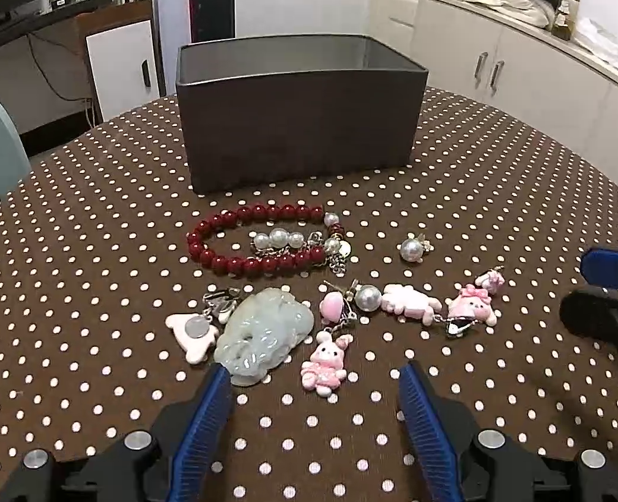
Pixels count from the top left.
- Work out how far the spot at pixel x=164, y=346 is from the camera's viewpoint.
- 13.5 centimetres
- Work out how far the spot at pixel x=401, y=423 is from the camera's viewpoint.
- 11.8 centimetres
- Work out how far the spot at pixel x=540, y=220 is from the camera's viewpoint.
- 20.7 centimetres
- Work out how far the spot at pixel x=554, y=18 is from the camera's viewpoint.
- 83.7 centimetres
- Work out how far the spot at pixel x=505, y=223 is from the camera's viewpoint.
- 20.0 centimetres
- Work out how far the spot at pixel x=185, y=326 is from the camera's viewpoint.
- 13.5 centimetres
